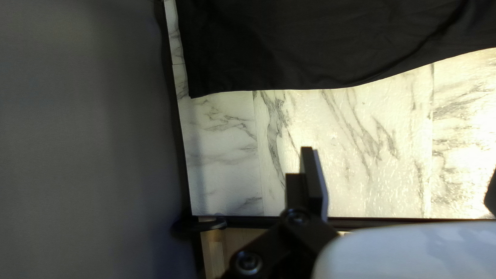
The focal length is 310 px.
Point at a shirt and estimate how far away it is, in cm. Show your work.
Pixel: (341, 45)
Endpoints: (183, 49), (484, 49)
Size in the image = 484 - 183 = 301 px
True size: about 50.5 cm
Depth = focal length * true size / size in the image = 310 * 50.5 / 301 = 52.0 cm
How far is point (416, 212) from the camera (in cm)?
54.7
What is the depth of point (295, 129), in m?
0.565
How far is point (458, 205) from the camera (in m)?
0.528
